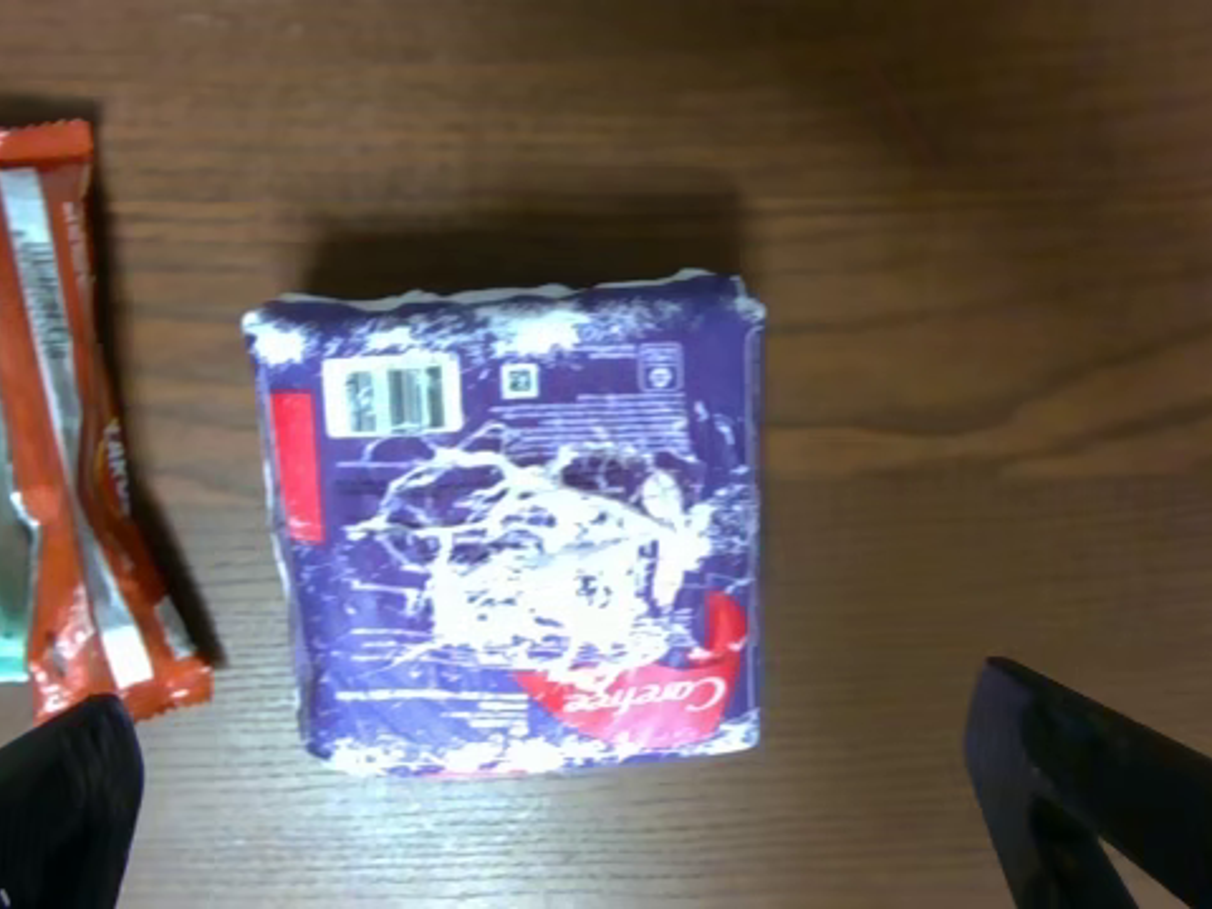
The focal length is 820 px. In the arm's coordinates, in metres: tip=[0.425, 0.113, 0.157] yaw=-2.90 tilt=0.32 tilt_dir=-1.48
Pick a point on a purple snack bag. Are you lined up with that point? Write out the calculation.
Purple snack bag: pixel (513, 440)
Spot straight below the gripper: (511, 555)
Offset right in the image: about 0.001 m
Offset up in the image: about 0.026 m
Image right, in the arm's axes = (cos(yaw), sin(yaw)) = (cos(-2.90), sin(-2.90)) = (-0.971, -0.239)
Image up, in the arm's axes = (-sin(yaw), cos(yaw)) = (0.239, -0.971)
Move = offset right * image right + offset up * image up = 0.001 * (-0.971, -0.239) + 0.026 * (0.239, -0.971) = (0.005, -0.025) m
Target = tip + move = (0.425, 0.113) + (0.005, -0.025) = (0.430, 0.088) m
Distance to move = sqrt(0.005^2 + (-0.025)^2) = 0.025 m
Lined up (within 0.02 m)? 0.025 >= 0.02, so no
